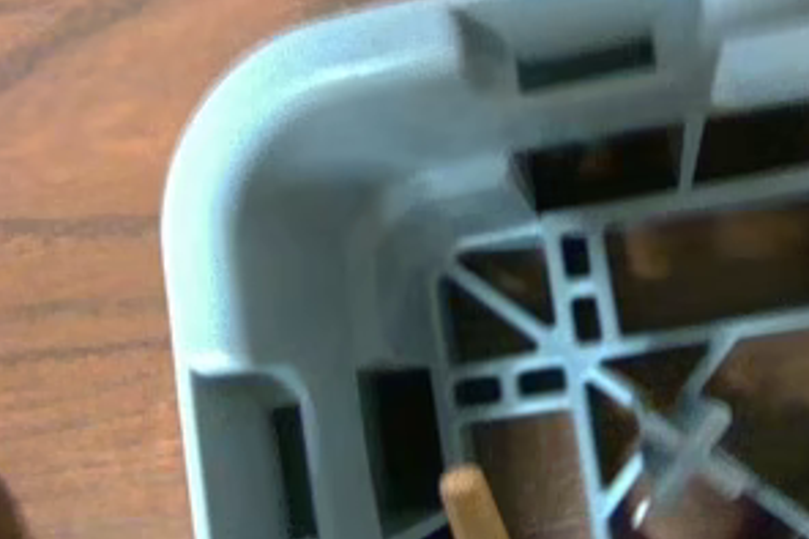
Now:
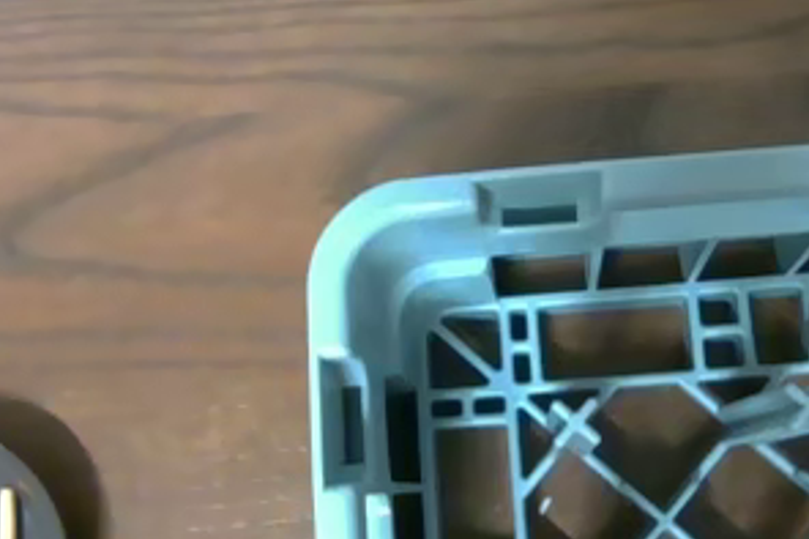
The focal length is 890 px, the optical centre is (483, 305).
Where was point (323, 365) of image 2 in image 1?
[206, 384]
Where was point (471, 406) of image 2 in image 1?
[514, 385]
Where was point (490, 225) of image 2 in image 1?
[498, 93]
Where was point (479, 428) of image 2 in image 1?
[531, 416]
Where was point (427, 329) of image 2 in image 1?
[436, 273]
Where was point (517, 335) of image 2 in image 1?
[575, 270]
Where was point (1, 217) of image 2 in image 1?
out of view
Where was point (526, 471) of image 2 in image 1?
[606, 479]
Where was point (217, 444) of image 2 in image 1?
[167, 458]
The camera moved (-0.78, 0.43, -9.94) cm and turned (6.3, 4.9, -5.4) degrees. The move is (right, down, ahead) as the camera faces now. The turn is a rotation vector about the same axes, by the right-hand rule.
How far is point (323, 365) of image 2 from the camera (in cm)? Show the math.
Match in image 1: (206, 384)
Lens distortion: small
Without the rotation = (206, 384) rotated by (-6.3, -4.9, 5.4) degrees = (104, 456)
Disparity in x = 104 - 323 = -219 px
Pixels from centre = 104 - 483 = -379 px
Depth = (focal length · move right - pixels from centre · move ahead) / disparity = (890 · (-0.78) - (-379) · (-9.94)) / (-219) = (-694.2 - 3767.26) / (-219) = -4461.46 / (-219) = 20.4 cm
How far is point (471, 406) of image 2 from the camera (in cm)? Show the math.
Match in image 1: (514, 385)
Lens distortion: small
Without the rotation = (514, 385) rotated by (-6.3, -4.9, 5.4) degrees = (425, 484)
Disparity in y = 484 - 406 = 78 px
Pixels from centre = 484 - 305 = 179 px
Depth = (focal length · move down - pixels from centre · move ahead) / disparity = (890 · 0.43 - 179 · (-9.94)) / 78 = (382.7 - (-1779.26)) / 78 = 2161.96 / 78 = 27.7 cm
